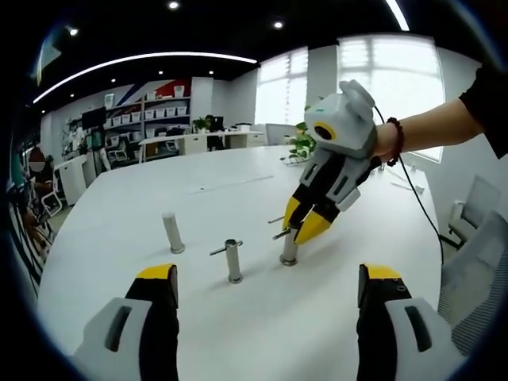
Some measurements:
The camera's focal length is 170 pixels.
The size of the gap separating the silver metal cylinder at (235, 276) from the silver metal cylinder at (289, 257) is 62 millimetres.
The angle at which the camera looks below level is 23°.
